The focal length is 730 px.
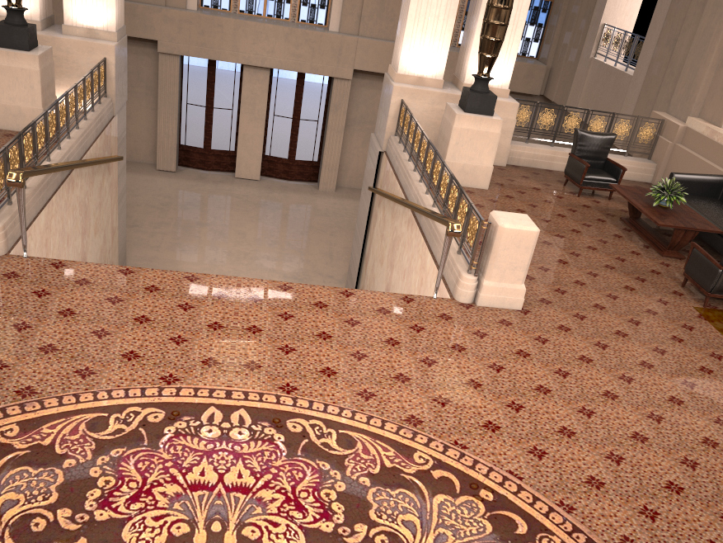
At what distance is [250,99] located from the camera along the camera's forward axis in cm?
1760

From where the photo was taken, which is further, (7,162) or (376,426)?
(7,162)

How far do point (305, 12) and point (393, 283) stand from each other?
10.4 metres

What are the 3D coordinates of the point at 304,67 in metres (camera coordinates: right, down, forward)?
(-1.31, -4.64, 17.21)

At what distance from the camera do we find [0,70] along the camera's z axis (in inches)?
357

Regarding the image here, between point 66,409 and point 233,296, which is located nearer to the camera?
point 66,409

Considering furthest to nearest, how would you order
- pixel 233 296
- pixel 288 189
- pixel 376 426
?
pixel 288 189
pixel 233 296
pixel 376 426

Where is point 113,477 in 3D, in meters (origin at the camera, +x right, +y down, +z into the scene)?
(-1.42, 1.17, 4.02)

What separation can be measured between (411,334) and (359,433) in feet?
5.04

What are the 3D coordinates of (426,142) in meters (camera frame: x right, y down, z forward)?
(0.80, -1.57, 9.18)

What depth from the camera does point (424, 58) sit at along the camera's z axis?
1114cm

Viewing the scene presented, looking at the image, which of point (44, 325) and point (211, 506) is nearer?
point (211, 506)

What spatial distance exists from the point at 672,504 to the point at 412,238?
4.78m

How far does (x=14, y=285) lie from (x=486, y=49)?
21.8ft

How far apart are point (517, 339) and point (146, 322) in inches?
124

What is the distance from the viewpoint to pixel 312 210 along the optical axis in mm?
17187

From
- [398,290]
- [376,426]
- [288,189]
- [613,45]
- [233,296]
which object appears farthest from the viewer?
[288,189]

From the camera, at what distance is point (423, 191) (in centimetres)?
894

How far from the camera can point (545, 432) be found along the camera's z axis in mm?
5138

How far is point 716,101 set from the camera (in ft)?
37.9

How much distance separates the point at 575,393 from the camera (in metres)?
5.70

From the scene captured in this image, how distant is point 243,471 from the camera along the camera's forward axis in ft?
13.9

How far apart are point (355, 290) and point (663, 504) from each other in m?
3.21
